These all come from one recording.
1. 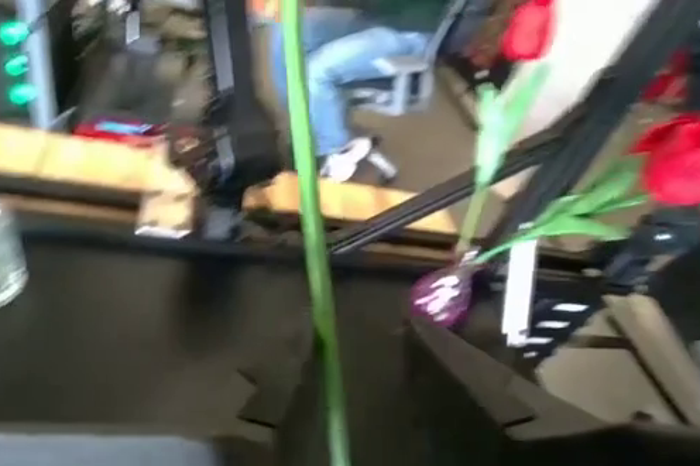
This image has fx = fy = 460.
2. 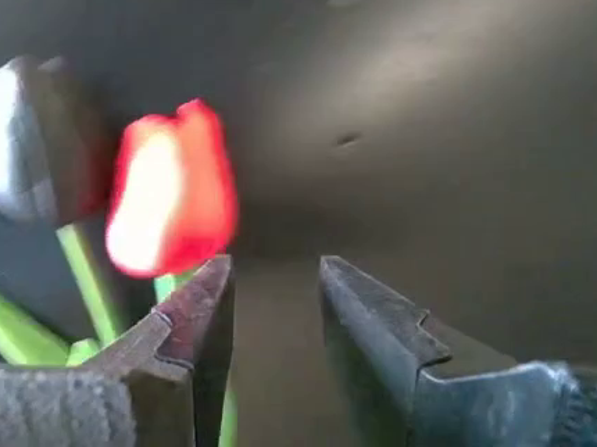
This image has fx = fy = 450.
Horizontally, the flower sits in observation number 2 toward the left.
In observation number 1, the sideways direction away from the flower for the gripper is left.
